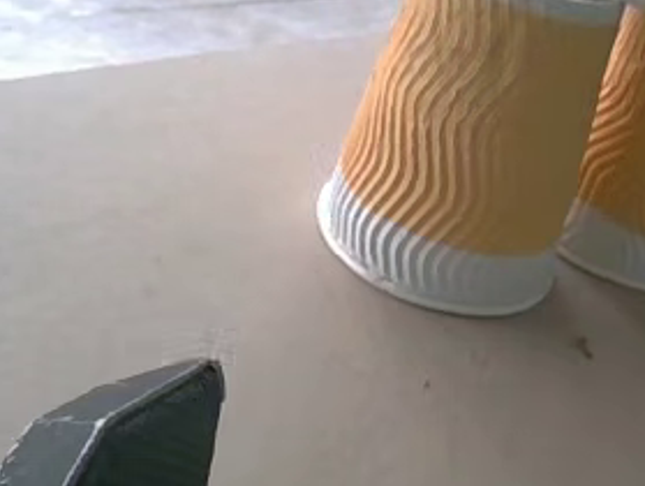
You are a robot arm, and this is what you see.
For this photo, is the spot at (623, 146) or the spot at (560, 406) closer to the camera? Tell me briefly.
It looks like the spot at (560, 406) is nearer.
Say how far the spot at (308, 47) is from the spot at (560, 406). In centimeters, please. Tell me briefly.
19 cm or so.
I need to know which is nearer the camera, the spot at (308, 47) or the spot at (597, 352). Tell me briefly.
Closer: the spot at (597, 352)
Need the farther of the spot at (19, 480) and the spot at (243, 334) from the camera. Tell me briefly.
The spot at (243, 334) sits farther back.
